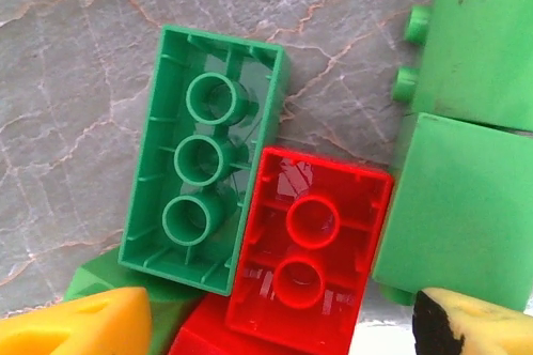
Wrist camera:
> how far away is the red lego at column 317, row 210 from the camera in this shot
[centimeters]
10.7 centimeters.
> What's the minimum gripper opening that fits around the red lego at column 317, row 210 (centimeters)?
3.1 centimeters.
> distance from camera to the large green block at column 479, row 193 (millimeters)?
90 millimeters.
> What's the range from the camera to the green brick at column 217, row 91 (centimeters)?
11.7 centimeters.
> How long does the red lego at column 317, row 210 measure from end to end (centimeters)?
4.6 centimeters.
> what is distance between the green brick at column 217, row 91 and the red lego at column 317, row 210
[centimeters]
4.3 centimeters.
